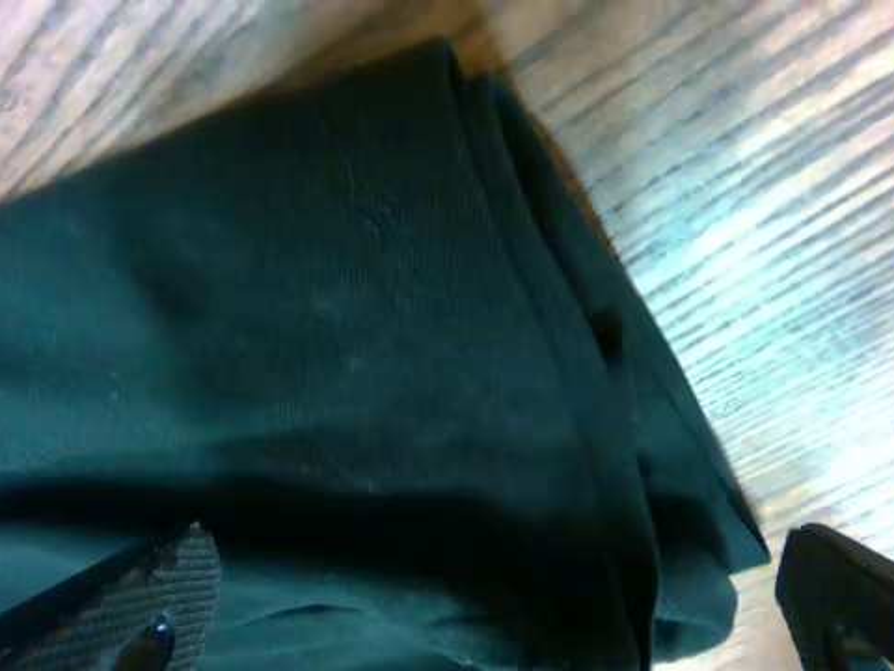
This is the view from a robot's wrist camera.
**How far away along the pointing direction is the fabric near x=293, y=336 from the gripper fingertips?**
3.9 centimetres

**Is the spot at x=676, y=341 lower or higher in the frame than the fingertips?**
higher

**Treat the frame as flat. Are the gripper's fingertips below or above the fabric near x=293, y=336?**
below

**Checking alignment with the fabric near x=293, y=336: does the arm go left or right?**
left

